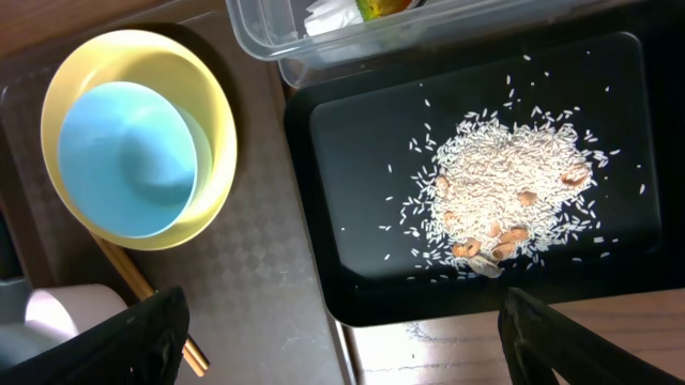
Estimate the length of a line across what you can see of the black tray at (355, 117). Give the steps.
Actual size ≈ 26.9 cm
Opposite edges: (301, 190), (675, 143)
Size in the image = √((675 - 301)² + (190 - 143)²) = 377 px
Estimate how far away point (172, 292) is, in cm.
9.4
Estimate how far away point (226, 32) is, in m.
0.286
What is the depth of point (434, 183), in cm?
27.9
